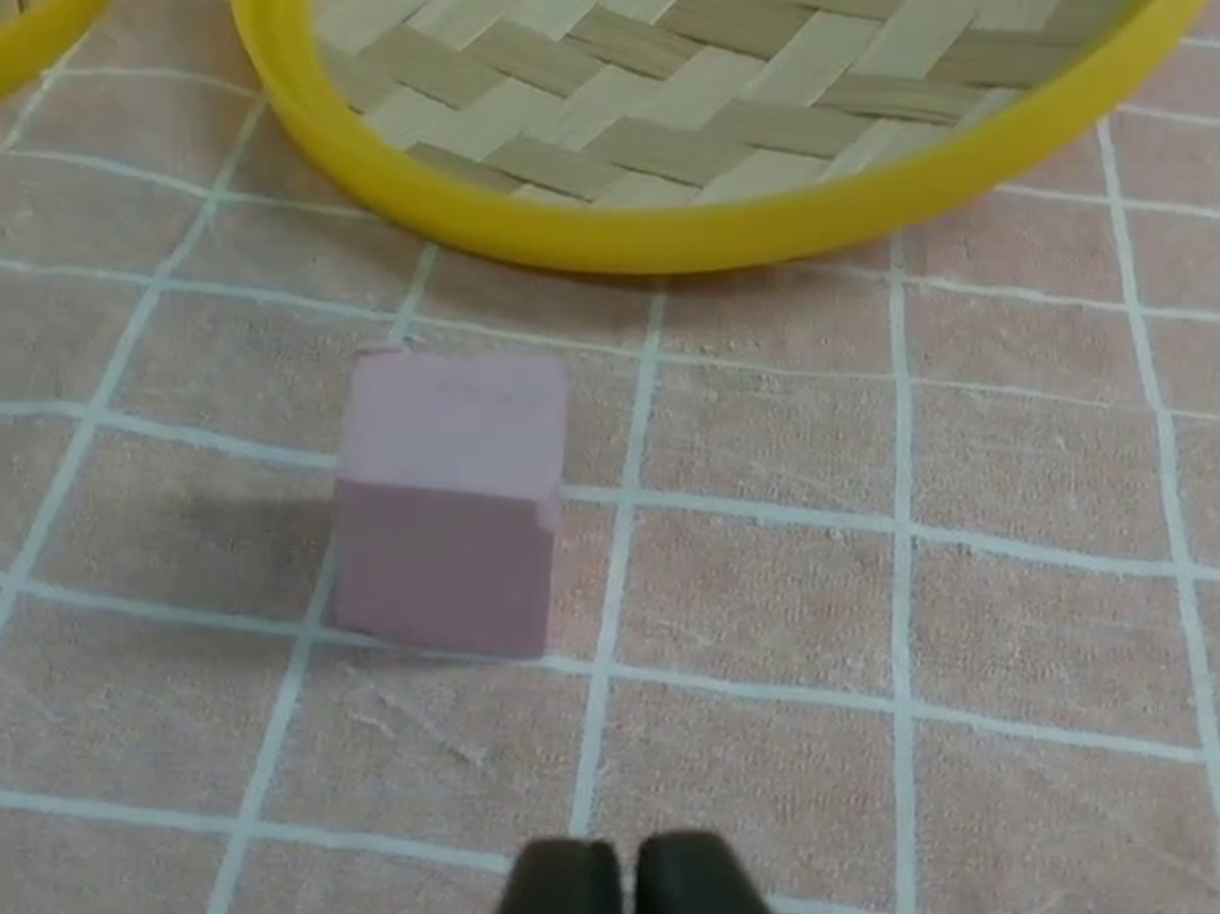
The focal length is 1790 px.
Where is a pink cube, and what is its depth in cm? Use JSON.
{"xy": [455, 413], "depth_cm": 27.5}
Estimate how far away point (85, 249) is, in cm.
35.6
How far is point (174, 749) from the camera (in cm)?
26.8
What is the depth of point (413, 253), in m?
0.363
